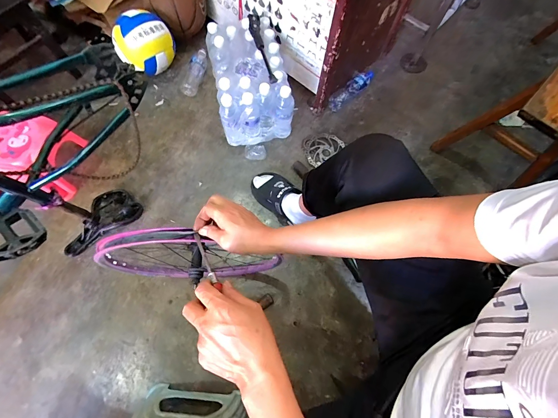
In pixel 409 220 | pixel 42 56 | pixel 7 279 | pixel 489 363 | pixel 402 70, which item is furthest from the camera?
pixel 402 70

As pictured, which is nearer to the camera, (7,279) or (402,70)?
(7,279)

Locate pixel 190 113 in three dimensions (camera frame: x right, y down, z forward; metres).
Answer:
(-0.336, -0.364, 1.077)

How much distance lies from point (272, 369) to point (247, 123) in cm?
76.3

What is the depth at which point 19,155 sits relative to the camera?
0.823m

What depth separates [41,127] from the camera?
2.815ft

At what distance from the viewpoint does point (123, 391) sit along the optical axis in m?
0.769

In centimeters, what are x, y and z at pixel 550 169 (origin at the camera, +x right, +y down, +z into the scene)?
(98.1, -14.2, 102.3)

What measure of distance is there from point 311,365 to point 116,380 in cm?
53.8

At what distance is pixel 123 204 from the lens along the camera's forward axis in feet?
3.021

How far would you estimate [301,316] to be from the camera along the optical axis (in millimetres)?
836

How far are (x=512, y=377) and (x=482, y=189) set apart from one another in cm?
100.4

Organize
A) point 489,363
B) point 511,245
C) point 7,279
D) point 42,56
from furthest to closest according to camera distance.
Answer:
point 42,56, point 7,279, point 511,245, point 489,363

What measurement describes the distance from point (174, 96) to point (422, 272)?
1.052m

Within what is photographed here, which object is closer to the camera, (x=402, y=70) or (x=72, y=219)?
(x=72, y=219)

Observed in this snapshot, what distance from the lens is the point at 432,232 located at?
360mm

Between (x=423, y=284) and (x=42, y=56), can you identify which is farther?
(x=42, y=56)

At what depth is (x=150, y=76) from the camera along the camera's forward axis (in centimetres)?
109.5

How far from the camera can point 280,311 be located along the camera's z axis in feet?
2.748

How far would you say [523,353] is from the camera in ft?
0.721

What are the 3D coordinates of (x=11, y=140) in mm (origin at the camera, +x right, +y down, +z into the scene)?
(-777, -200, 824)

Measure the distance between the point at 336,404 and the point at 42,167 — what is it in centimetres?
80.2

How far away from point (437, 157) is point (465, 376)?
94.4 centimetres
